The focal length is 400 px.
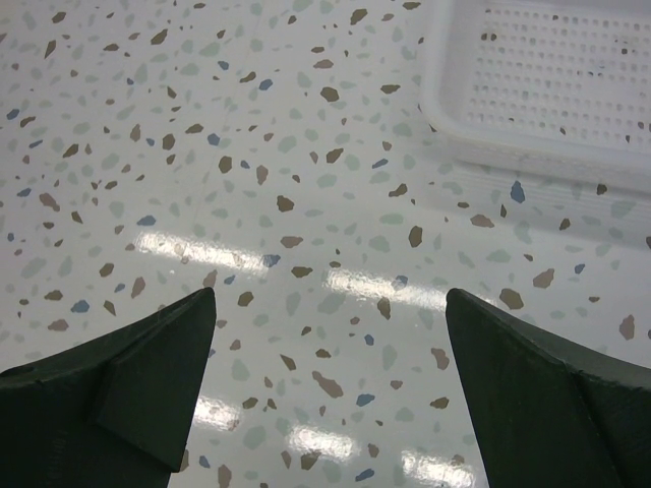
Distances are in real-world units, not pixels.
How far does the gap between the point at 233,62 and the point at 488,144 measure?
0.303m

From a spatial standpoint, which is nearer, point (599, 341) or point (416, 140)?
point (599, 341)

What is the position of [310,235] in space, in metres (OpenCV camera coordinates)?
(-0.022, -0.014, 0.378)

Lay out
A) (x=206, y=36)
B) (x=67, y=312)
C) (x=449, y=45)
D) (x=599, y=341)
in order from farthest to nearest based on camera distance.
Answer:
1. (x=206, y=36)
2. (x=67, y=312)
3. (x=599, y=341)
4. (x=449, y=45)

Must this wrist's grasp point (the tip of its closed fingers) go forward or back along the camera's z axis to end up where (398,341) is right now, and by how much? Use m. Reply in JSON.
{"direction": "forward", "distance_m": 0.196}

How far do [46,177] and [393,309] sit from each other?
0.391m

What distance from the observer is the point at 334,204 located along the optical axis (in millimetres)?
383

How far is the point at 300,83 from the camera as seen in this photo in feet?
1.381

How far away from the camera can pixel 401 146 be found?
1.282ft

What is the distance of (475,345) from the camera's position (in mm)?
120

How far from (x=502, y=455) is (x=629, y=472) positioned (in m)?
0.043

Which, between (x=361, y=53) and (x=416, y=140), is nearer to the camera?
(x=416, y=140)

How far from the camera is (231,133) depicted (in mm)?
414

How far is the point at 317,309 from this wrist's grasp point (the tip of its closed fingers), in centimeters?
21.3

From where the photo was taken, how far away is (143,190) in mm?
408

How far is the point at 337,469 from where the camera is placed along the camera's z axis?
32.4cm

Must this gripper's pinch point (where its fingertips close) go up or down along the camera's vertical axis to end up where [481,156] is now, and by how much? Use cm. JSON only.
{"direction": "up", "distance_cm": 9.9}

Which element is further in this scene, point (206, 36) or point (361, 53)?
point (206, 36)

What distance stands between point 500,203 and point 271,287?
225 millimetres

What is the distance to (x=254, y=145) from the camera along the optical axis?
1.338ft

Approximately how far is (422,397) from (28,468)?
309mm

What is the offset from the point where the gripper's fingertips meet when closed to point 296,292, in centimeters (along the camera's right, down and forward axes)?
(-3.2, 2.0, 21.6)

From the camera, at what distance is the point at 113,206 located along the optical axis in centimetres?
40.7

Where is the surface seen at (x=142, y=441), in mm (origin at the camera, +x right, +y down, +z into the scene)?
(-45, 45, 93)

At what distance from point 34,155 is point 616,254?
0.592 m

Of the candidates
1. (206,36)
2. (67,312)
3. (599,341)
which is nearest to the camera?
(599,341)

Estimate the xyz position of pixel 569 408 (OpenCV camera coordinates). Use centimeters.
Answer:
(4.3, 2.9, 7.3)
